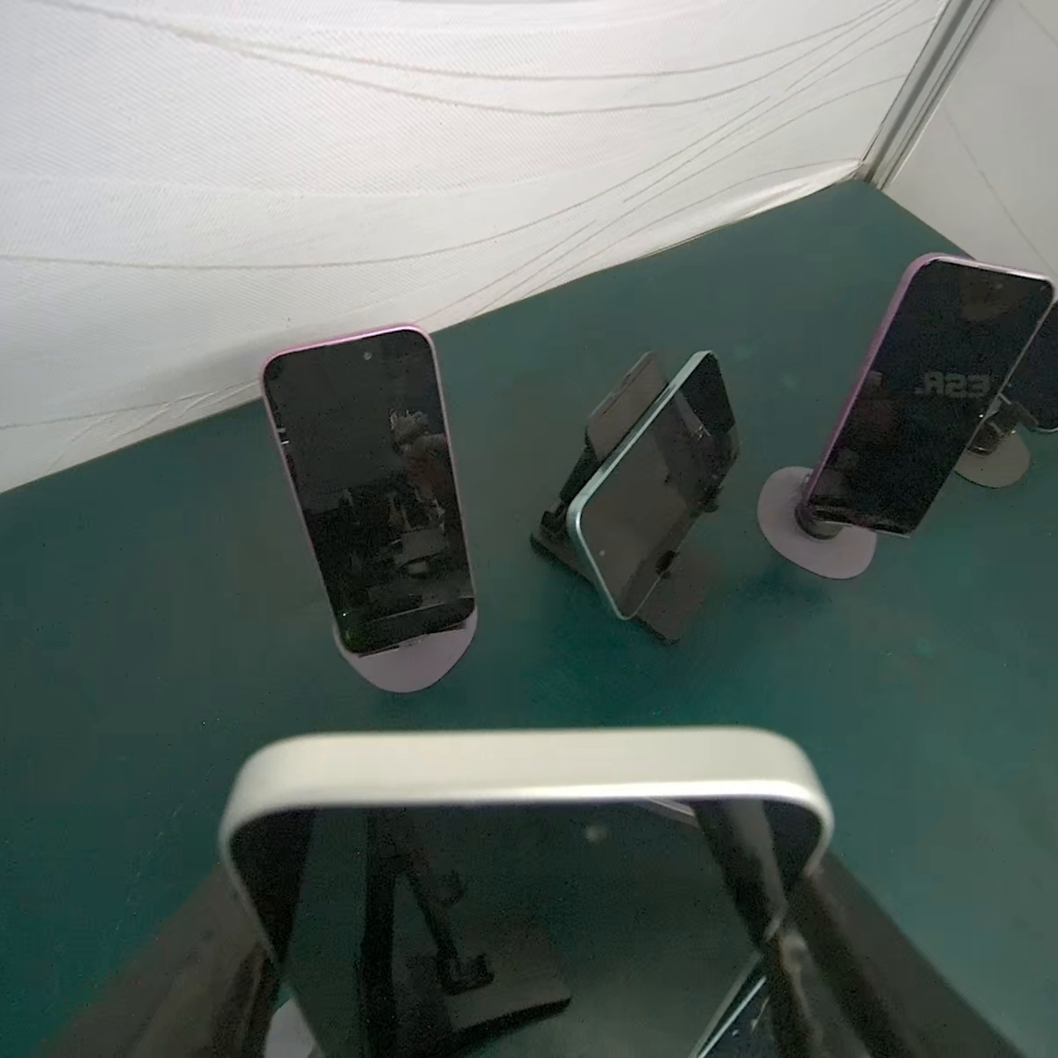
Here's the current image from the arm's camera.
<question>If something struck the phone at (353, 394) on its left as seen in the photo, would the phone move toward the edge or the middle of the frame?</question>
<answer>The middle.</answer>
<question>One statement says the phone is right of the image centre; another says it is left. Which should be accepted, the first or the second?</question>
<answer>The second.</answer>
